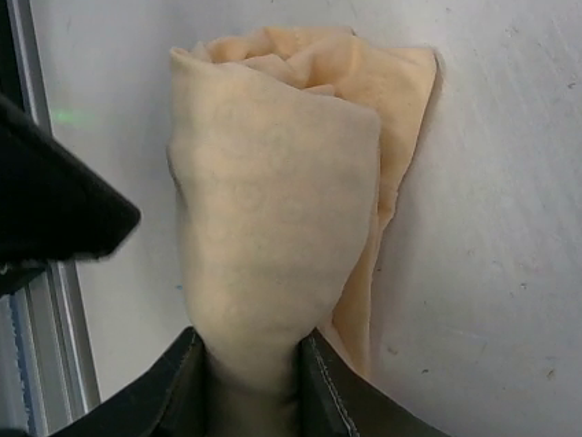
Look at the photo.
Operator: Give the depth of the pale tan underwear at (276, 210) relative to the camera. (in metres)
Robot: approx. 0.121m
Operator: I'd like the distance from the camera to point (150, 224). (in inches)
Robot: approx. 8.8in
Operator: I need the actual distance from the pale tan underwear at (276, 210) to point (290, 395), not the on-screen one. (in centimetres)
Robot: approx. 4.4cm
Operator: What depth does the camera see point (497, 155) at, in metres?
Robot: approx. 0.131m
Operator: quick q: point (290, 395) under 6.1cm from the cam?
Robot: no
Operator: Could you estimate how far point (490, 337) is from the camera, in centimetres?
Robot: approx. 13.1cm
